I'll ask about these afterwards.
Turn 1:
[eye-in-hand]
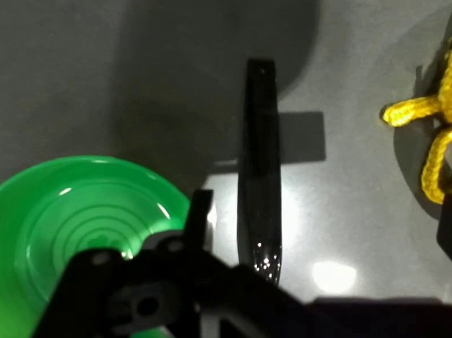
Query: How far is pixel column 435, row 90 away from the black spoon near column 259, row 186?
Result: ~13.1 centimetres.
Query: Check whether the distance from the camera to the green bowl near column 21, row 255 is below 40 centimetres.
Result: Yes.
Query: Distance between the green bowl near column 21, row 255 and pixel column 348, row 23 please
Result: ~23.1 centimetres.
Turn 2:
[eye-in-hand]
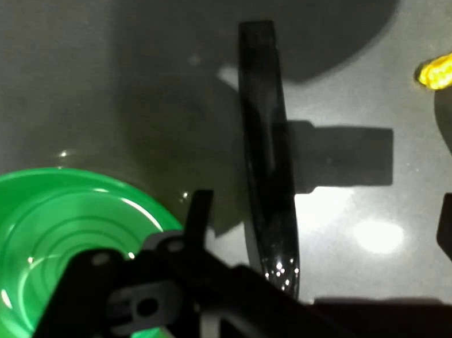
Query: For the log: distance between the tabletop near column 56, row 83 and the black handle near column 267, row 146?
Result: ~10.2 centimetres.
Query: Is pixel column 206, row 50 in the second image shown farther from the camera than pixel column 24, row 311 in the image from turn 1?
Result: No.
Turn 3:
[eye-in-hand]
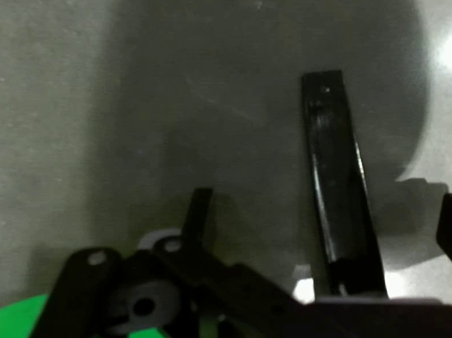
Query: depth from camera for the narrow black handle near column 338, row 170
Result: ~15.9 centimetres.
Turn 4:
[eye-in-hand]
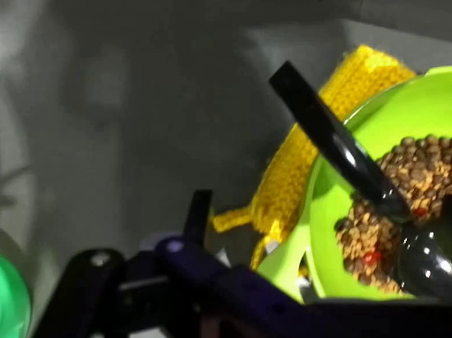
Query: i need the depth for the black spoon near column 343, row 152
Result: ~23.0 centimetres.
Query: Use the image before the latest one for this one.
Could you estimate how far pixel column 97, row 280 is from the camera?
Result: ~10.2 centimetres.
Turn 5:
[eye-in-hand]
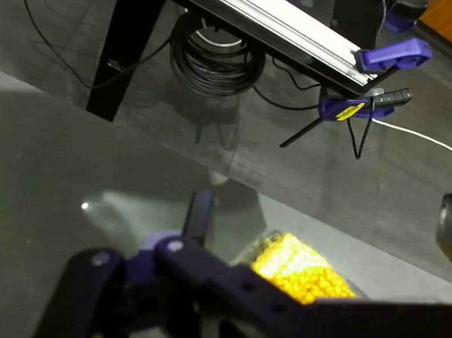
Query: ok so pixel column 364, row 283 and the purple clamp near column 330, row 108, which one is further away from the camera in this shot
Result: The purple clamp near column 330, row 108.
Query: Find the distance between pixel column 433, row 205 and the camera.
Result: ~170.4 centimetres.
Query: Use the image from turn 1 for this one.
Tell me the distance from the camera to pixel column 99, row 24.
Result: ~23.8 centimetres.
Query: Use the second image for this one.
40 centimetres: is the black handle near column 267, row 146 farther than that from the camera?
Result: No.
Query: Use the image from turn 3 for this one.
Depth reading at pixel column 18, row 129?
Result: ~15.6 centimetres.
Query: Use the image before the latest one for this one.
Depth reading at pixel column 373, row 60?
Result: ~32.6 centimetres.
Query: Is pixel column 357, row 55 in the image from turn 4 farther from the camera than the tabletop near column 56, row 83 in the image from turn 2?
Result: Yes.
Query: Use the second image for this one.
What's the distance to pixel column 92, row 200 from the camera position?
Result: ~20.1 centimetres.
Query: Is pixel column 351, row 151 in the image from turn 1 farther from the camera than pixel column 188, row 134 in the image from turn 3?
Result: Yes.
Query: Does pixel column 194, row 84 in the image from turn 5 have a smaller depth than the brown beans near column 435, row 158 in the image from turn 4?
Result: No.
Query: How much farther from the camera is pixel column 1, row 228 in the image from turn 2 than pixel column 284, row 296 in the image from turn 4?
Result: 11.2 centimetres.
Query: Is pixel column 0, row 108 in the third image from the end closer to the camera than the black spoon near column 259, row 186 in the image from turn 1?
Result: Yes.
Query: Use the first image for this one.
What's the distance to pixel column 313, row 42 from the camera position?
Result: ~25.3 centimetres.
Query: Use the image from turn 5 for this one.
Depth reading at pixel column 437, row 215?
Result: ~169.6 centimetres.
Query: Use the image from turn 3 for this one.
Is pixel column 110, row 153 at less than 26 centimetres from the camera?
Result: Yes.
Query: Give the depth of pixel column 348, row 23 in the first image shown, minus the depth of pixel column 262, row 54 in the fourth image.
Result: -9.5 centimetres.
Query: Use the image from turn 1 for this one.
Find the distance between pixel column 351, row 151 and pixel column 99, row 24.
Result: ~16.7 centimetres.
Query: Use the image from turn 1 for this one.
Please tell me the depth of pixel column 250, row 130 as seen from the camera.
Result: ~24.9 centimetres.
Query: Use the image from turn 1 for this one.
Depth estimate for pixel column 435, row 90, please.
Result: ~26.4 centimetres.
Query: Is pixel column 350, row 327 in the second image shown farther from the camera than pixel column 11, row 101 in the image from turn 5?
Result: No.
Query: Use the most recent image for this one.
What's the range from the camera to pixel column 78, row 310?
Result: ~9.2 centimetres.
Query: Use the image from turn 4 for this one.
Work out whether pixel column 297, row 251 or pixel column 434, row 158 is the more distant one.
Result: Pixel column 434, row 158.
